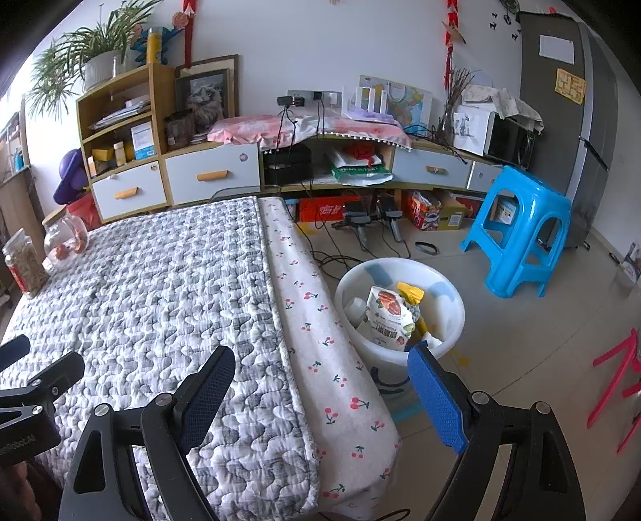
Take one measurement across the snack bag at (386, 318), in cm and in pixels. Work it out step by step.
True size ≈ 7.5 cm
Opposite edges: (364, 311), (415, 328)
Apparent size = √((415 - 364)² + (328 - 311)²) = 54 px
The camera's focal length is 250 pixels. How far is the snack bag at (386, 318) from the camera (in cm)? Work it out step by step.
Distance from the camera = focal length · true size / apparent size = 250 · 7.5 / 54 = 34.7 cm
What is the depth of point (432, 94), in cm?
94.1
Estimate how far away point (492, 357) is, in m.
0.582
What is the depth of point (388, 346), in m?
0.313
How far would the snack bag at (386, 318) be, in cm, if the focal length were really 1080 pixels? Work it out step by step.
Distance from the camera = focal length · true size / apparent size = 1080 · 7.5 / 54 = 150.0 cm
